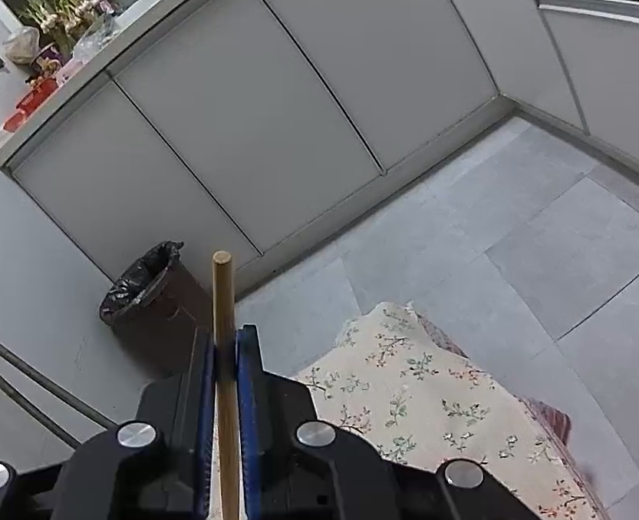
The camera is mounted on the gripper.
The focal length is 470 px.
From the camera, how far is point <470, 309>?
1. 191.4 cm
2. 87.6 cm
2. 87.6 cm
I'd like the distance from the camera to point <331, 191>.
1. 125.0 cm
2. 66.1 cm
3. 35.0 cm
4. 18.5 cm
1. 125.0 cm
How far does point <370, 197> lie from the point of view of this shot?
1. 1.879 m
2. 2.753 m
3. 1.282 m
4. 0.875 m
3. 1.282 m
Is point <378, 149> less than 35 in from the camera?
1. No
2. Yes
1. No
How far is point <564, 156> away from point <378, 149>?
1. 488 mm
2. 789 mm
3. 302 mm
1. 488 mm
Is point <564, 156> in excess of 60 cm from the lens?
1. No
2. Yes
2. Yes
